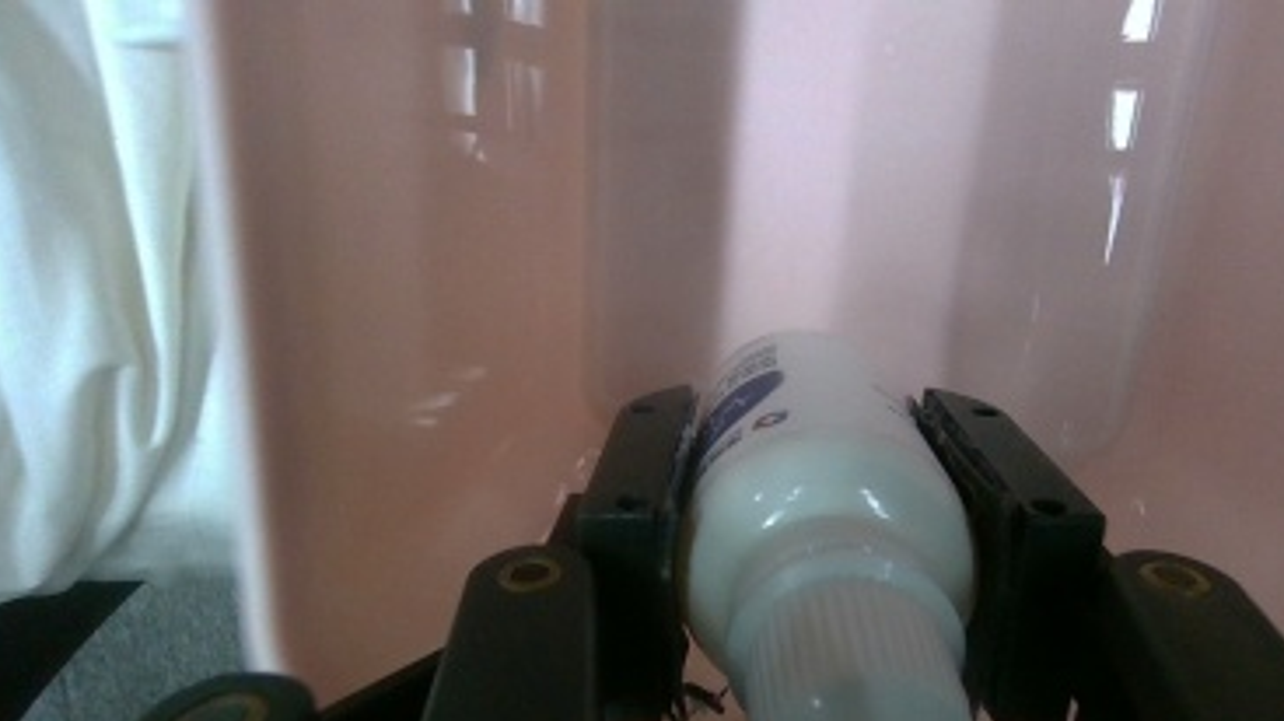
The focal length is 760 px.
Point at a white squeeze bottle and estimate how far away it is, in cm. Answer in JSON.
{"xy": [827, 554], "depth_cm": 7.0}
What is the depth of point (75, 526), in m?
0.24
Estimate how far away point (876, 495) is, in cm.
7.6
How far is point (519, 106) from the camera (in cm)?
16.7
